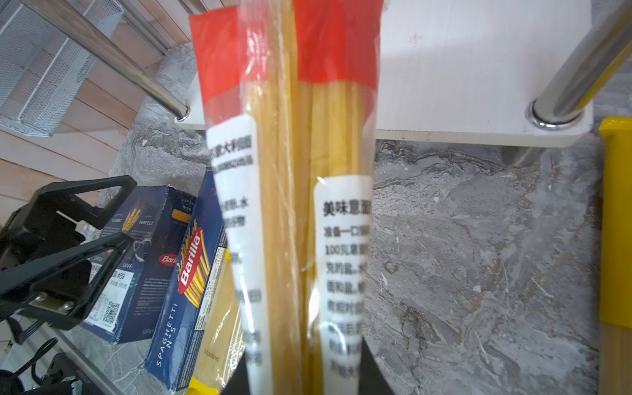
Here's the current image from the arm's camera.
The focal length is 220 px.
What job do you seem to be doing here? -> Handling packaged pasta at a shelf
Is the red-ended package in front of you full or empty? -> Full
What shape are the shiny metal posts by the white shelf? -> They are long, straight cylinders.
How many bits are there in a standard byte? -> Eight bits
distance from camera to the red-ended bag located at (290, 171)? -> 0.061 m
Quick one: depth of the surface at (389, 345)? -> 0.214 m
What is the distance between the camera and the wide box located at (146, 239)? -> 0.303 m
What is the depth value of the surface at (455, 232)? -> 0.224 m
